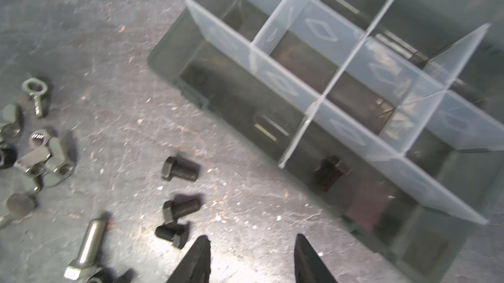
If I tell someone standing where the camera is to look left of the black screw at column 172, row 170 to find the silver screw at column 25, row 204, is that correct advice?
yes

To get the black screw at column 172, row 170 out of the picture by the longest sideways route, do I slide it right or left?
right

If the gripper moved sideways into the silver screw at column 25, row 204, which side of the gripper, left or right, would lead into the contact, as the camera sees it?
left

